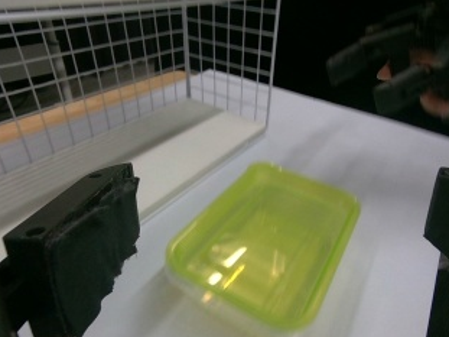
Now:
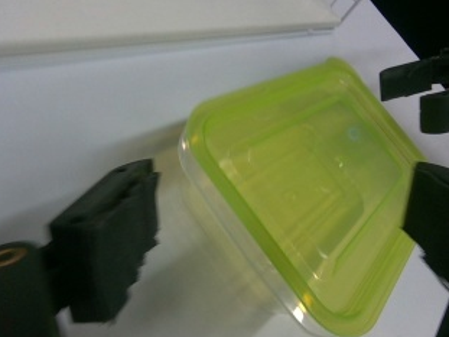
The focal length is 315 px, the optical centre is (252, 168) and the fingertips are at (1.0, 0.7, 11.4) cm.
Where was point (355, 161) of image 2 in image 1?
[309, 221]
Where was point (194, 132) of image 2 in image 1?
[173, 266]
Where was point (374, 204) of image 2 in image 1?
[337, 239]
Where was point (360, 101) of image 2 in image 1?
[284, 181]
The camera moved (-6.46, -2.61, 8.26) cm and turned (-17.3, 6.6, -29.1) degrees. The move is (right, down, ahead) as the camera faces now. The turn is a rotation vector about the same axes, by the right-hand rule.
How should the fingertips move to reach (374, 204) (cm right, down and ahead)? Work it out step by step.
Same point in image 1: (337, 239)
Lens distortion: small
With the camera's turn undone = (337, 239) rotated by (17.3, -6.6, 29.1) degrees = (279, 168)
Shift in x = 279 − 374 = -95 px
Pixels from centre = 279 − 252 = 27 px
Depth = (focal length × move right − pixels from centre × move ahead) ÷ shift = (315 × (-6.46) − 27 × 8.26) ÷ (-95) = (-2034.9 − 223.02) ÷ (-95) = -2257.92 ÷ (-95) = 23.8 cm
Right of the camera = (x − centre x) × depth ÷ focal length = (374 − 252) × 23.8 ÷ 315 = 9.2 cm
Down from the camera = (y − centre y) × depth ÷ focal length = (204 − 168) × 23.8 ÷ 315 = 2.7 cm
From the fingertips = (right, down, depth) − fingertips = (9.2, 2.7, 23.8) − (1.0, 0.7, 11.4) = (8.2, 2.0, 12.4) cm
If I closed now, would that point be between the fingertips? no
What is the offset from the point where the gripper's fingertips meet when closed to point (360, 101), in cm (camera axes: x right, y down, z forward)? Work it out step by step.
Same point in image 1: (284, 181)
Lens distortion: small
With the camera's turn undone = (284, 181) rotated by (17.3, -6.6, 29.1) degrees = (263, 94)
Shift in x = 263 − 360 = -97 px
Pixels from centre = 263 − 252 = 11 px
Depth = (focal length × move right − pixels from centre × move ahead) ÷ shift = (315 × (-6.46) − 11 × 8.26) ÷ (-97) = (-2034.9 − 90.86) ÷ (-97) = -2125.76 ÷ (-97) = 21.9 cm
Right of the camera = (x − centre x) × depth ÷ focal length = (360 − 252) × 21.9 ÷ 315 = 7.5 cm
Down from the camera = (y − centre y) × depth ÷ focal length = (101 − 168) × 21.9 ÷ 315 = -4.7 cm
From the fingertips = (right, down, depth) − fingertips = (7.5, -4.7, 21.9) − (1.0, 0.7, 11.4) = (6.5, -5.4, 10.5) cm
If I closed now, would that point be between the fingertips? no
